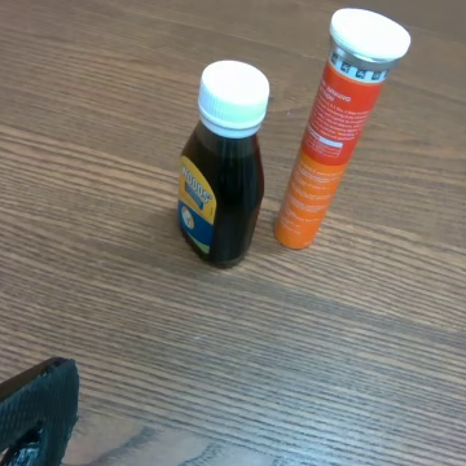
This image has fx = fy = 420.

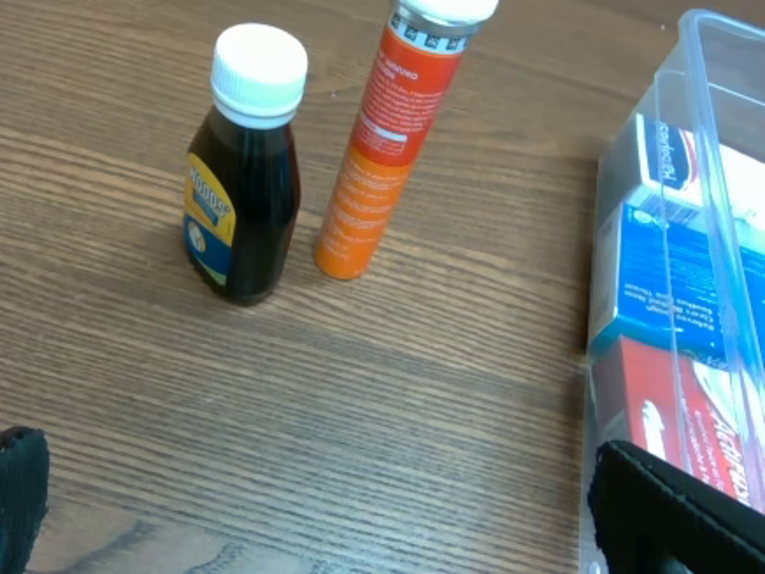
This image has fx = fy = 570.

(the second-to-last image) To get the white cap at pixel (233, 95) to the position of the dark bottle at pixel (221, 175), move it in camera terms 0.8 cm to the left, 2.9 cm down and 2.7 cm forward.
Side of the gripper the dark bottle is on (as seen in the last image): left
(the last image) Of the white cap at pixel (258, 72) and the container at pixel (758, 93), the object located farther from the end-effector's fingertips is the container.
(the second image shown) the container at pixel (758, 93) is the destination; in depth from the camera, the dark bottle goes farther
